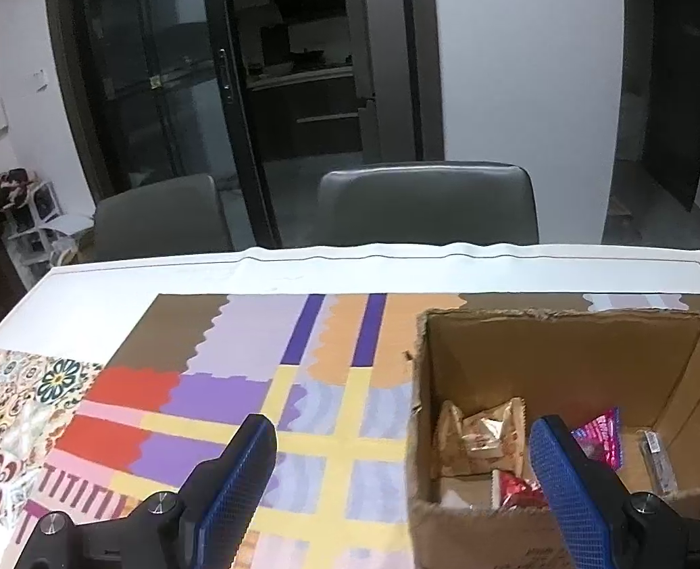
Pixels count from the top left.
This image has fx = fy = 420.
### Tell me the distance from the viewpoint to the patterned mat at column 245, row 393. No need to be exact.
45 centimetres.

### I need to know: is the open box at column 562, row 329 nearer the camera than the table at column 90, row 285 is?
Yes.

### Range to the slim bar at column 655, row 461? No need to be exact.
26 centimetres.

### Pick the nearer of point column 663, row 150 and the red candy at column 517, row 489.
The red candy at column 517, row 489.

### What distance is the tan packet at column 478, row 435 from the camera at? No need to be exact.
30 centimetres.

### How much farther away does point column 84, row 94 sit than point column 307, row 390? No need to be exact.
101 centimetres.

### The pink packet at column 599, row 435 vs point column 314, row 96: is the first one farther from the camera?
No.

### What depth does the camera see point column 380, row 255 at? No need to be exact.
65 centimetres.

